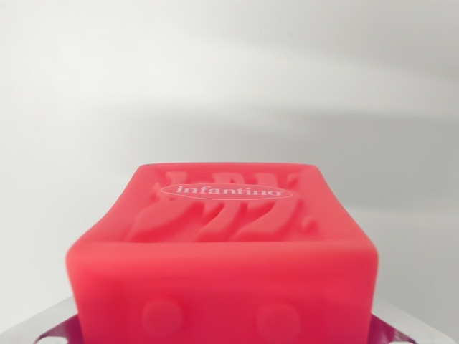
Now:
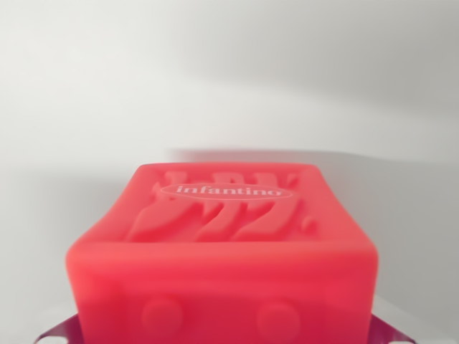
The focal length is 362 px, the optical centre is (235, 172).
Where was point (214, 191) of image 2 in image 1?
moved
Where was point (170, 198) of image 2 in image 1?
moved
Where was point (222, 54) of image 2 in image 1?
out of view
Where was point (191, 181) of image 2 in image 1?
moved
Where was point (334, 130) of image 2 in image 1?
out of view
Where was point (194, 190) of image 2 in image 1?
moved
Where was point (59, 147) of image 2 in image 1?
[377, 195]
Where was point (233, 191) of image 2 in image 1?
moved
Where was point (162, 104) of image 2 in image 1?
[440, 170]
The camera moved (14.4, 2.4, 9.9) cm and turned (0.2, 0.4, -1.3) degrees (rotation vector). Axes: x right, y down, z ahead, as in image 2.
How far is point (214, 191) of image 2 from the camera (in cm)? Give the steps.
Same point in image 1: it moved, so can't triangulate
Depth by eye ~ 8.4 cm
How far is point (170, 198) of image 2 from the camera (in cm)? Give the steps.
Same point in image 1: it moved, so can't triangulate
Depth by eye ~ 8.0 cm
